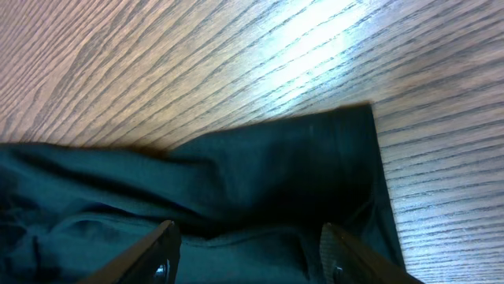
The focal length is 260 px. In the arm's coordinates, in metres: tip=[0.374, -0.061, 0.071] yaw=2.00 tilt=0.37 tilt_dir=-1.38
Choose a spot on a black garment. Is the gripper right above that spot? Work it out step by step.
Black garment: pixel (268, 178)
Spot straight below the gripper: (292, 158)
Error right in the image ~ -0.015 m
Error up in the image ~ -0.018 m
Image right, in the arm's axes = (cos(yaw), sin(yaw)) = (cos(2.00), sin(2.00)) = (-0.416, 0.909)
Image up, in the arm's axes = (-sin(yaw), cos(yaw)) = (-0.909, -0.416)
Move = error right * image right + error up * image up = -0.015 * (-0.416, 0.909) + (-0.018) * (-0.909, -0.416) = (0.023, -0.006) m
Goal = tip + move = (0.374, -0.061) + (0.023, -0.006) = (0.397, -0.067) m
Length of the move = sqrt(0.023**2 + (-0.006)**2) = 0.024 m
Lined up (within 0.02 m)? 0.024 >= 0.02, so no
